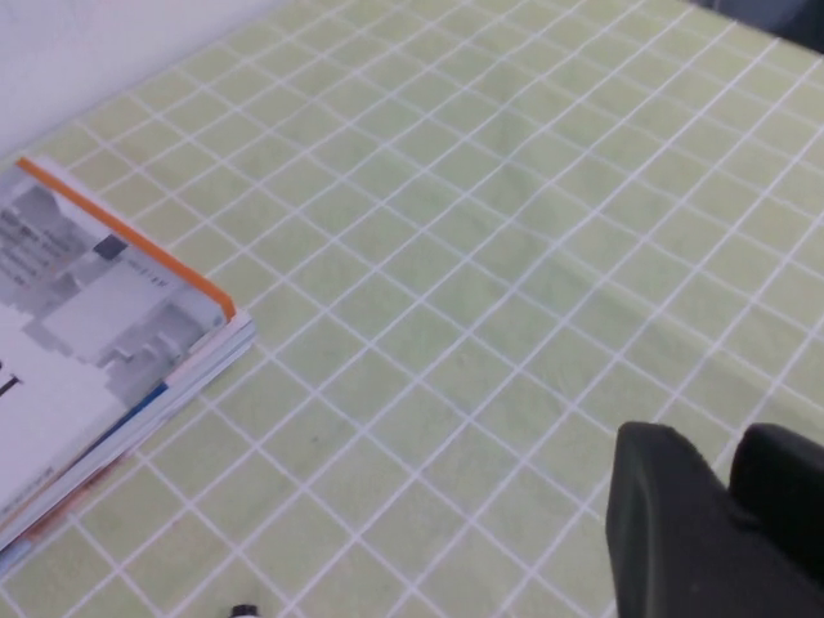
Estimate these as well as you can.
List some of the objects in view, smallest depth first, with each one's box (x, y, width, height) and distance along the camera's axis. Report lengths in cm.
1. stack of magazines: [0, 160, 254, 413]; 42.1 cm
2. small black object: [94, 234, 33, 27]; 45.9 cm

